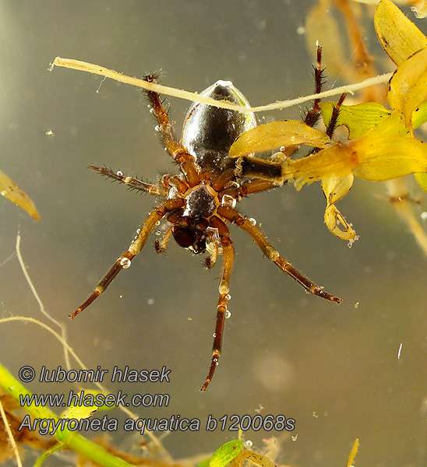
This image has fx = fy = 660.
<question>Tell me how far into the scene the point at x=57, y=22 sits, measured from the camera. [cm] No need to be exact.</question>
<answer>About 7 centimetres from the camera.</answer>
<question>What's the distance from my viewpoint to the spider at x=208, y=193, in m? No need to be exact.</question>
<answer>I'd say 0.06 metres.</answer>
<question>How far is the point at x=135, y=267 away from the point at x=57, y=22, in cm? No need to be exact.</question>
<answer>Looks like 3 centimetres.</answer>
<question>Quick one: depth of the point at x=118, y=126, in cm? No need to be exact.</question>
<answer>About 7 centimetres from the camera.</answer>
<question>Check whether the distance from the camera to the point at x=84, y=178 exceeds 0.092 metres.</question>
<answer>no</answer>
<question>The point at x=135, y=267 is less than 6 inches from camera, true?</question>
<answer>yes</answer>
